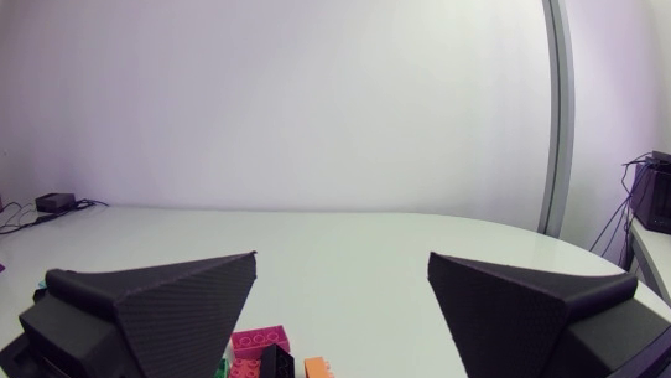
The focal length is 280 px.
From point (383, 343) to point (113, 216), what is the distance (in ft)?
2.977

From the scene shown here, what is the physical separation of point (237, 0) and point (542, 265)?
101.4cm

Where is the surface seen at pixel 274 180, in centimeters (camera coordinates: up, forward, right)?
(2.5, 79.3, -17.5)

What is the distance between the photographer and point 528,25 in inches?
25.63

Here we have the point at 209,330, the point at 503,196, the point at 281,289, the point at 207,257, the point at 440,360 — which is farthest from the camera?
the point at 503,196

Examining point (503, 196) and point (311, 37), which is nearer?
point (311, 37)

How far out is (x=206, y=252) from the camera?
1.748 feet

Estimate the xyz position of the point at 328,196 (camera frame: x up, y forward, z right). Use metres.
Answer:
(-0.021, 0.801, -0.019)

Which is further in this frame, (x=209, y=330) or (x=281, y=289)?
(x=281, y=289)

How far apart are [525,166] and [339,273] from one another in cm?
71.6

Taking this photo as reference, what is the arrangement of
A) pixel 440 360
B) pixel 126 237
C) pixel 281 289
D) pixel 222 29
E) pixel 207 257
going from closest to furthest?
pixel 440 360 → pixel 281 289 → pixel 207 257 → pixel 126 237 → pixel 222 29

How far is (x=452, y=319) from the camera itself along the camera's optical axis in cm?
8.7

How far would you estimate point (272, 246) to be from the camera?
574mm

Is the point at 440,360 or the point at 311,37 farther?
the point at 311,37

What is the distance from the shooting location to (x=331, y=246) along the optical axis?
1.889ft

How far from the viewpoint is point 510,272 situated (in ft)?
0.214

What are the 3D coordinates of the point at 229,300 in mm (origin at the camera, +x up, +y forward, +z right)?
(-38, 87, -37)

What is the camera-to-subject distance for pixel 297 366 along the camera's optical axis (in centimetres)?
26.0

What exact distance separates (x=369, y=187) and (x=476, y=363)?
0.729 m

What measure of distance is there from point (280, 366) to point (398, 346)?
140 mm

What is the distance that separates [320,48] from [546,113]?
0.757m

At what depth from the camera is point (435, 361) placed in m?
0.256

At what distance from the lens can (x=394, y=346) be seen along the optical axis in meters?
0.288
